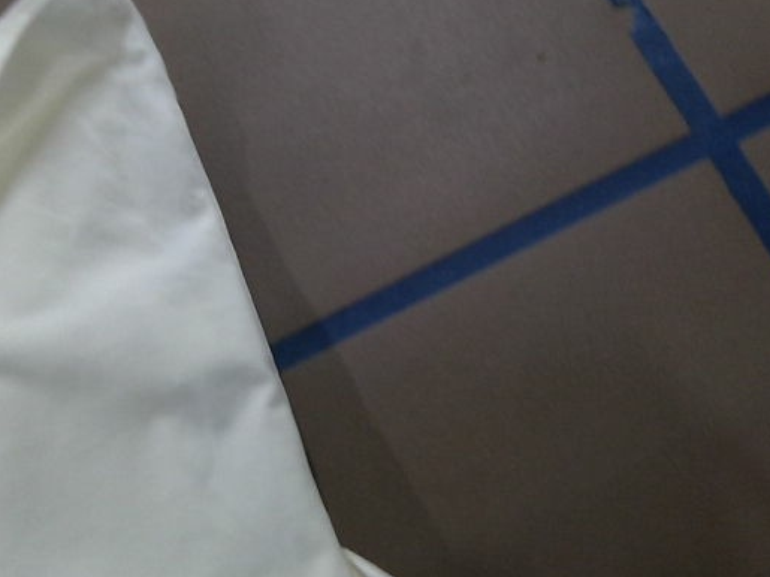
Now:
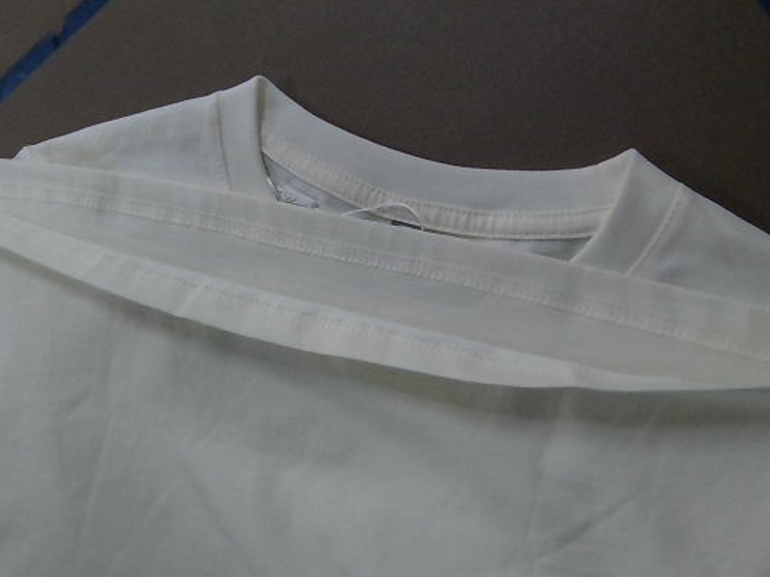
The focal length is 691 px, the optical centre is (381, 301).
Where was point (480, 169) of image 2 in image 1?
out of view
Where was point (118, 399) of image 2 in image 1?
out of view
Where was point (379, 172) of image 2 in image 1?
out of view
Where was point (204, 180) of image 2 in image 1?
out of view
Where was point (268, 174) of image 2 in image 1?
out of view
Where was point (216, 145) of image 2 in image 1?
out of view
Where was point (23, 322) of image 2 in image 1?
out of view
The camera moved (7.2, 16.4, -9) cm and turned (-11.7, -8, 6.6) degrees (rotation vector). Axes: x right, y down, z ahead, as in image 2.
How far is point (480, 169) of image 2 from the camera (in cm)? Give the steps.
Same point in image 1: out of view, so can't triangulate
Depth by eye ~ 28.7 cm
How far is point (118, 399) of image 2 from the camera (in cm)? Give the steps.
Same point in image 1: out of view, so can't triangulate
Depth by eye ~ 34.1 cm
